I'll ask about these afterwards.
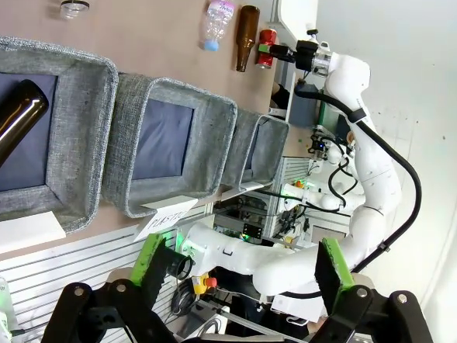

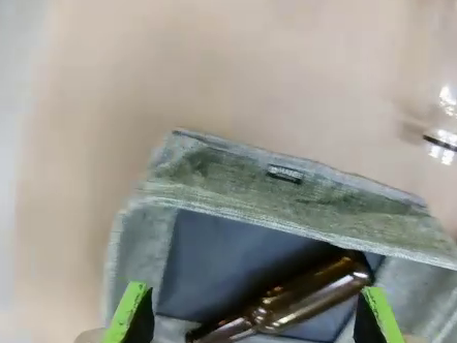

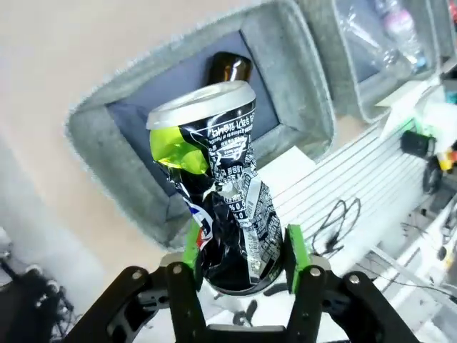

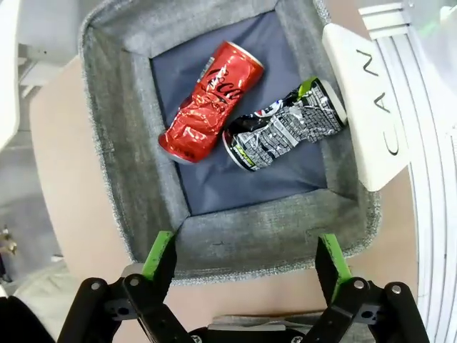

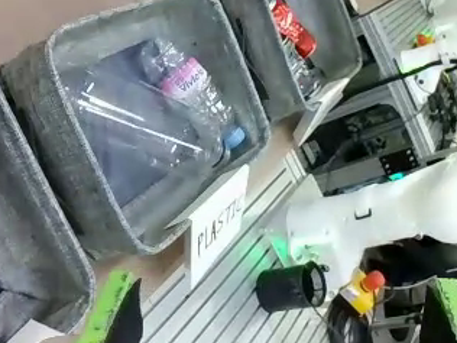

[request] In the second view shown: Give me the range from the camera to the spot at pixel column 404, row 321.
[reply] 32.9 centimetres
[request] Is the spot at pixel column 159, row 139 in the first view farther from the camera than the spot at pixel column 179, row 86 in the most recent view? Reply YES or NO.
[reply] NO
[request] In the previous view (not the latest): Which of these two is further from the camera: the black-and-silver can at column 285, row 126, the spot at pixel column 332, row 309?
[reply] the black-and-silver can at column 285, row 126
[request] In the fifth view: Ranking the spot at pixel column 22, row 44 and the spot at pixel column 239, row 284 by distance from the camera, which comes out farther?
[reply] the spot at pixel column 239, row 284
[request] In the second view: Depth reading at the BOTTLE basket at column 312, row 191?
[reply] 30.9 centimetres
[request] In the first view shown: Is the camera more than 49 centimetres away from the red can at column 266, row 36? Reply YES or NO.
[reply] YES
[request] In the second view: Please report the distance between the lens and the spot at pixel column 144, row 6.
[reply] 29.2 centimetres
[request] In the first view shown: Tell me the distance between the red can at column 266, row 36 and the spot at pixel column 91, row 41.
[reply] 61.9 centimetres
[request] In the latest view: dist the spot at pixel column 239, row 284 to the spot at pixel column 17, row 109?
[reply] 55.6 centimetres
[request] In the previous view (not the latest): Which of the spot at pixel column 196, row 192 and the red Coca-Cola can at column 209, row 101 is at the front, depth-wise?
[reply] the red Coca-Cola can at column 209, row 101
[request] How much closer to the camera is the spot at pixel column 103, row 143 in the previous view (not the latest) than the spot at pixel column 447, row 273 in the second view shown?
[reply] 6.3 centimetres
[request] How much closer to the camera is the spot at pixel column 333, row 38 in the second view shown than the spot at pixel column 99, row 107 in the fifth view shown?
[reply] 26.3 centimetres
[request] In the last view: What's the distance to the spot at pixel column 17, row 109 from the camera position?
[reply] 45.5 centimetres
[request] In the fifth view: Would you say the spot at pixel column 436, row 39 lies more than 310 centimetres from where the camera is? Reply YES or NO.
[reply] NO
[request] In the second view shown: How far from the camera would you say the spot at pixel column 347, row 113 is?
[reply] 32.0 centimetres
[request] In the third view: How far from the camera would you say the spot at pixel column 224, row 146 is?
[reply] 11.1 centimetres
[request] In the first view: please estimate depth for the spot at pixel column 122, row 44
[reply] 42.2 centimetres
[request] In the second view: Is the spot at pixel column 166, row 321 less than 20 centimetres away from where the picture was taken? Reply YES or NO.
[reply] NO
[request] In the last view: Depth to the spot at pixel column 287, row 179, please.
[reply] 108.4 centimetres
